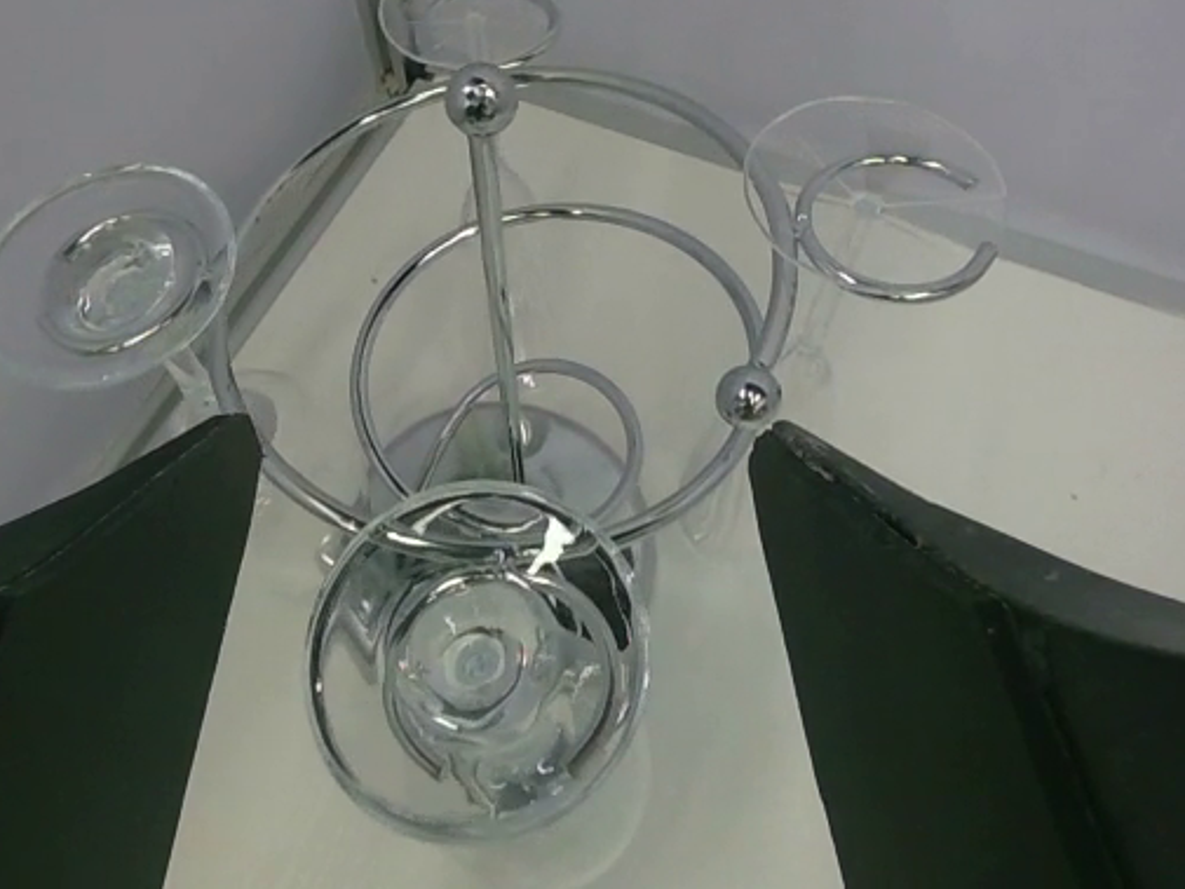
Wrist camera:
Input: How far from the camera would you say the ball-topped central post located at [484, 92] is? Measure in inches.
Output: It's 7 inches away.
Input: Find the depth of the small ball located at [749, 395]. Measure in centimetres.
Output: I'd estimate 19 centimetres.
